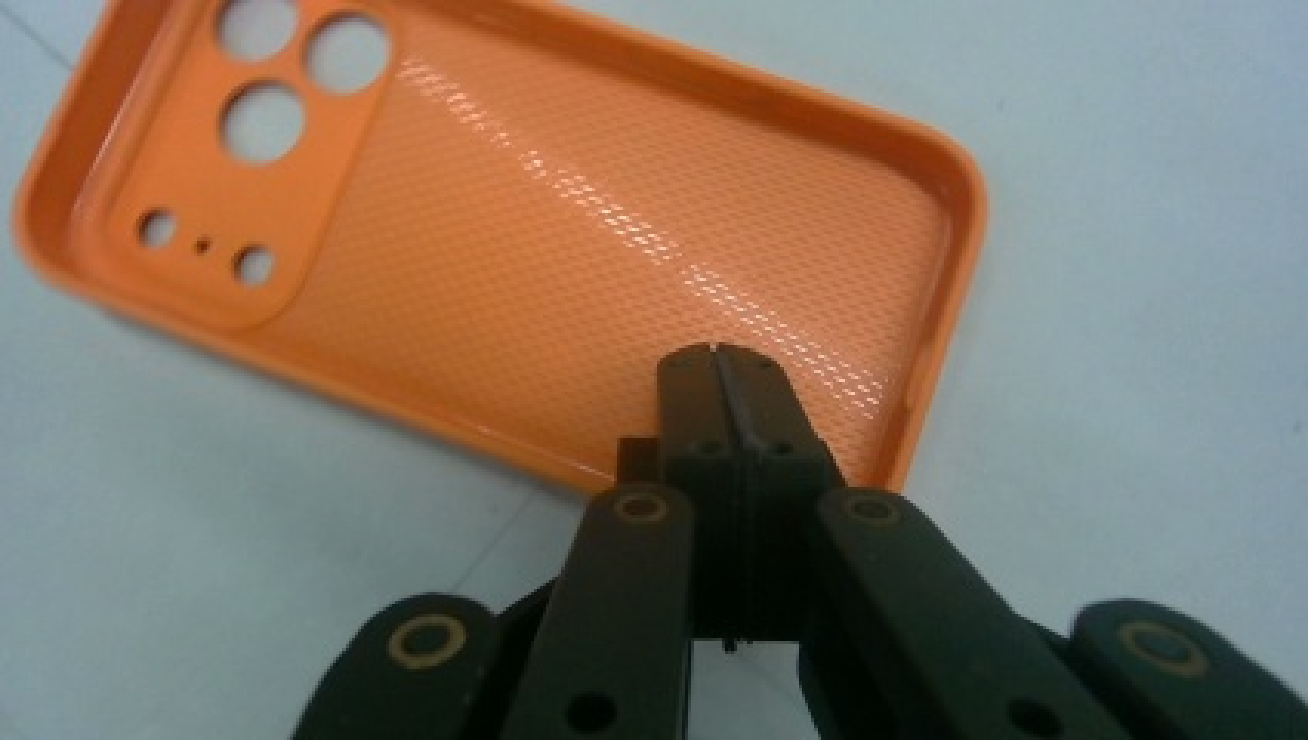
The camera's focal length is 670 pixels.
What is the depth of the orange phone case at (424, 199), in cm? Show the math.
Real span: about 16.5 cm
Edges: (72, 84), (940, 369)
Span in pixels = sqrt((940 - 72)^2 + (369 - 84)^2) = 914 px
Depth = focal length * real span / span in pixels = 670 * 16.5 / 914 = 12.1 cm
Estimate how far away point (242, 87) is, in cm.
12.7
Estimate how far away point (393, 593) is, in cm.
11.6
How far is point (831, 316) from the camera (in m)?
0.116
